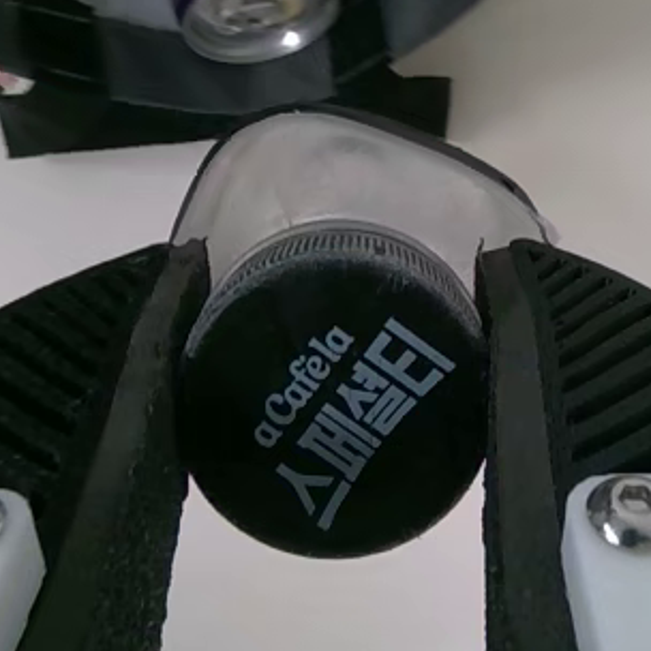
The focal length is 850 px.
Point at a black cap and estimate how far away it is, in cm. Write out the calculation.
Location: (332, 397)
Edge pixels: (331, 228), (331, 555)
Size in pixels = 555 - 228 = 327 px
Real size ≈ 4.1 cm
Depth = focal length × real size / size in pixels = 850 × 4.1 / 327 = 10.7 cm
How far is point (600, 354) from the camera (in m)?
0.091
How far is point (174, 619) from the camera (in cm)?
31.8
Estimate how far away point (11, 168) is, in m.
0.344
